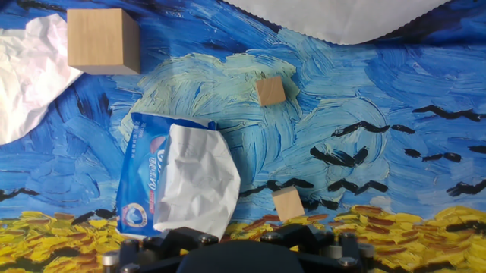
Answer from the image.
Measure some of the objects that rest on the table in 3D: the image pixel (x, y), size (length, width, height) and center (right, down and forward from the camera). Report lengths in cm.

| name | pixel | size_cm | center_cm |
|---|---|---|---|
| wooden cube | [100, 41] | [6.3, 6.2, 5.7] | [-15.3, -10.2, 39.3] |
| wooden cube | [287, 201] | [3.4, 2.9, 3.0] | [5.2, 7.9, 41.1] |

